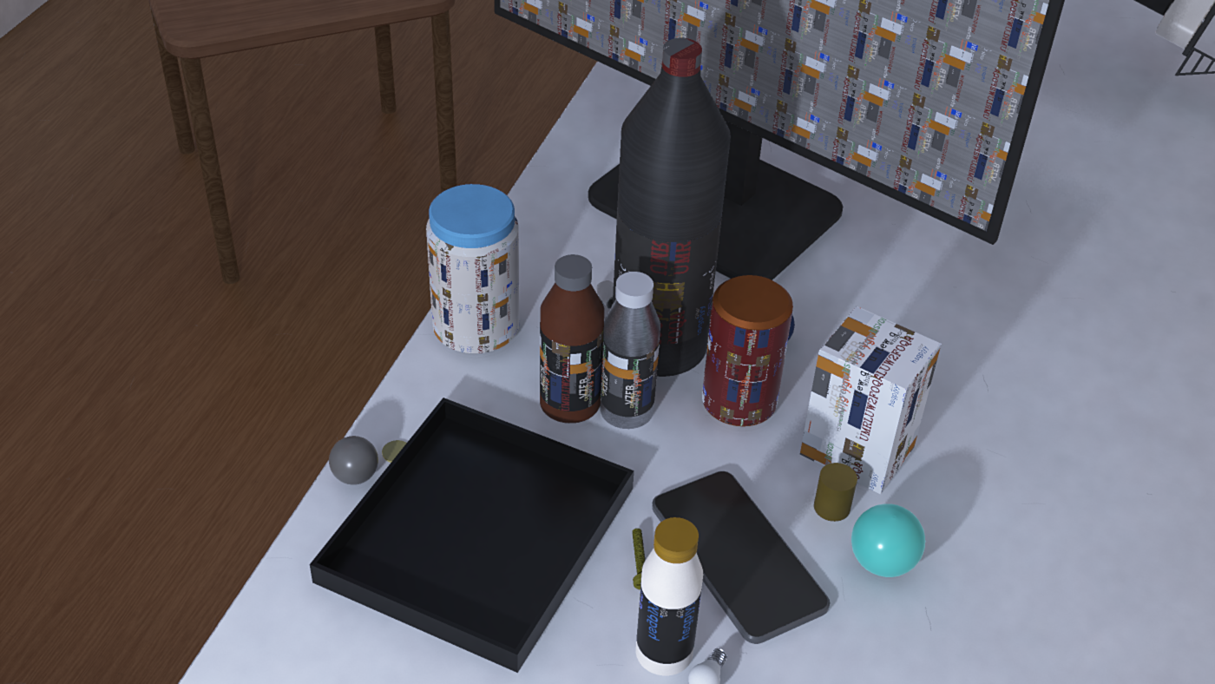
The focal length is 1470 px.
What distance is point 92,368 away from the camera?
89.43 inches

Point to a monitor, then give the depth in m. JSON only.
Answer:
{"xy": [835, 101], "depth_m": 1.314}

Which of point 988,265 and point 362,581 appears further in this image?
point 988,265

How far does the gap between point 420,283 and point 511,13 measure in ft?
3.192

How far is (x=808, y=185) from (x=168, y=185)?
1483mm

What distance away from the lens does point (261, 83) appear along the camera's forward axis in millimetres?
2846

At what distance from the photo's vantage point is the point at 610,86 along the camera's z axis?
5.378 ft

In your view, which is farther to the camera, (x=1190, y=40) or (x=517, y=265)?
(x=1190, y=40)

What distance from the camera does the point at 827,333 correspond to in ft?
4.454

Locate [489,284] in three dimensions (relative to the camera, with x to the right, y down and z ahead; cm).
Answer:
(-10.1, -4.9, 126.2)

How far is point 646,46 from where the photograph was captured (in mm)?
1425

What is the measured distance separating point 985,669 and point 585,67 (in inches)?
79.53

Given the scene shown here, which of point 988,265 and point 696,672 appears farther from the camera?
point 988,265

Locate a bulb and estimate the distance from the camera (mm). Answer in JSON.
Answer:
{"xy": [708, 668], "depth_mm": 1062}

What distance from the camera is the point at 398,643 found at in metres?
1.095

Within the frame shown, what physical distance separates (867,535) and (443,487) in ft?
1.127

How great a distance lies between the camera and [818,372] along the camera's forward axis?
1.177 m

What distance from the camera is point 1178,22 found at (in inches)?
62.53

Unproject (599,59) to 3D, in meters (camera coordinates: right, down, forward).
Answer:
(-0.008, -0.284, 1.477)
